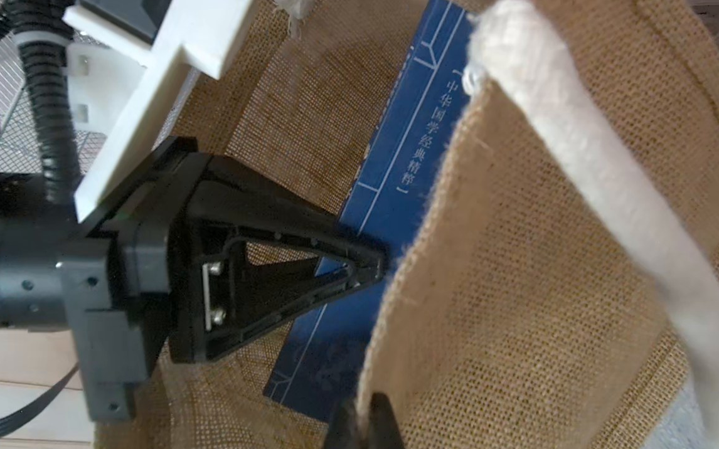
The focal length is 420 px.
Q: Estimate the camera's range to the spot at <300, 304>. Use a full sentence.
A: Seen from the camera, the spot at <300, 304> lies at a depth of 157 millimetres.
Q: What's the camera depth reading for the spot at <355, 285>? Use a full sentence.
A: In camera coordinates, the spot at <355, 285> has a depth of 158 millimetres.
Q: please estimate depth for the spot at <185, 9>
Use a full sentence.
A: The estimated depth of the spot at <185, 9> from the camera is 117 millimetres.
